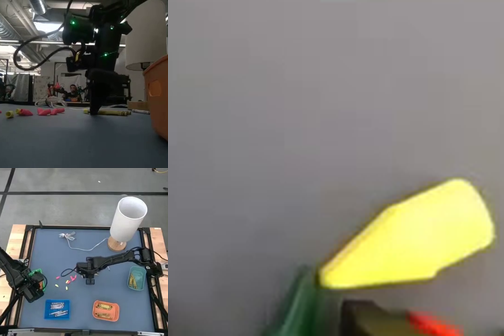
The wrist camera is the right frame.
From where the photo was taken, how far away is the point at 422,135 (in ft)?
0.37

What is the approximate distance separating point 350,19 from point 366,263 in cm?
3.5

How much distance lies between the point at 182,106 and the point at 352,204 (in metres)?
0.03

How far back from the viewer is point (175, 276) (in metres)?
0.10

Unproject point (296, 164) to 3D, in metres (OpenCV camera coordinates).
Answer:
(-0.006, 0.000, 0.108)

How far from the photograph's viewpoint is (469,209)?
0.11 meters

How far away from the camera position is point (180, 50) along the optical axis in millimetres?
100

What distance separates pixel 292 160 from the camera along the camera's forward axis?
0.11 metres

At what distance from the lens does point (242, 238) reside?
106 millimetres

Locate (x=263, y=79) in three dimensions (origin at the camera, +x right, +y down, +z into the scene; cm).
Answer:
(-1.1, -1.2, 10.5)

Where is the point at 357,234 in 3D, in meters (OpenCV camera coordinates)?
(0.003, 0.010, 0.112)

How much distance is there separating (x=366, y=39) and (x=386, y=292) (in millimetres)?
38

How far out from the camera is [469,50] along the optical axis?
0.378 feet

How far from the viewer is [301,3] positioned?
10.6 centimetres

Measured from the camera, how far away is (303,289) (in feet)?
0.35
